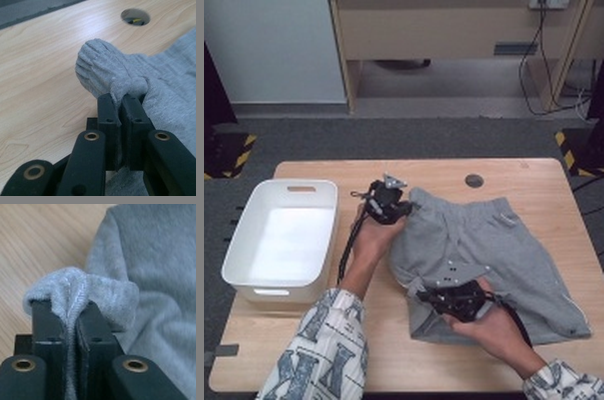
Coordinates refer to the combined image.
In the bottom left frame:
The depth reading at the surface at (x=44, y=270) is 21.7 centimeters.
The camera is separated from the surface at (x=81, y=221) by 25.9 centimeters.
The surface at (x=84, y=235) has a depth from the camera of 24.7 centimeters.
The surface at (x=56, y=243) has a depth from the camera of 23.8 centimeters.
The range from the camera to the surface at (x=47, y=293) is 10.7 centimeters.
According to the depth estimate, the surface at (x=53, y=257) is 22.7 centimeters from the camera.
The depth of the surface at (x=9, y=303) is 19.4 centimeters.
